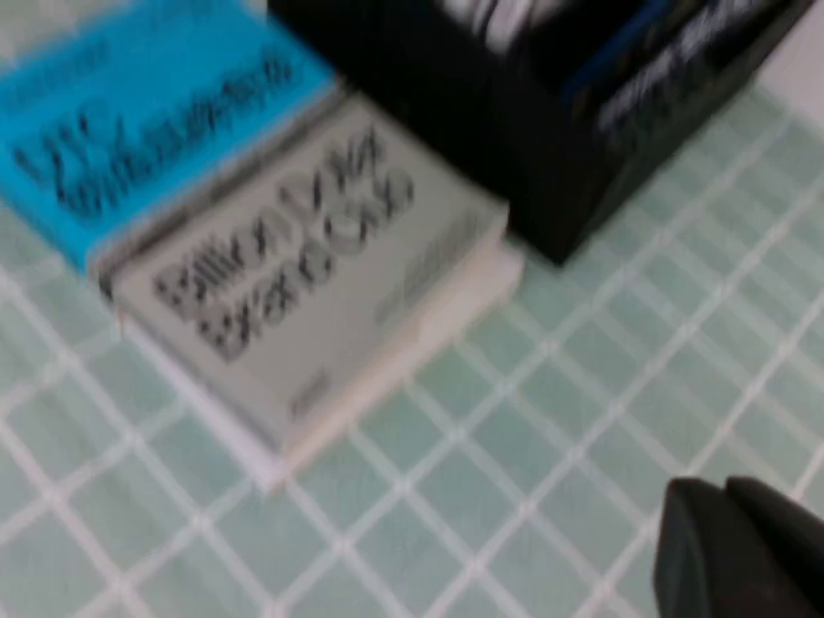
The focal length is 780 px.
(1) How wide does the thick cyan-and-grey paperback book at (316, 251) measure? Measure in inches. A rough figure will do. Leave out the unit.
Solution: 4
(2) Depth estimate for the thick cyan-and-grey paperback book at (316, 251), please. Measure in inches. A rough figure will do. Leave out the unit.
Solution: 14
